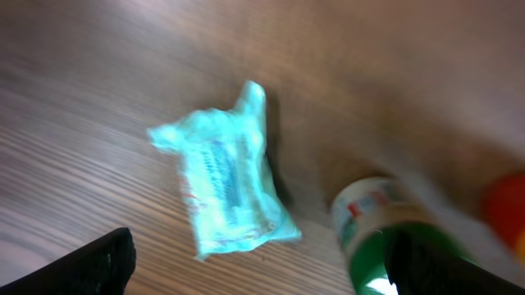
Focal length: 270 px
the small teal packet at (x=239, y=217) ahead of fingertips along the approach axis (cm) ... 8
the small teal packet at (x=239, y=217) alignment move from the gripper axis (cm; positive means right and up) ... (-2, -6)
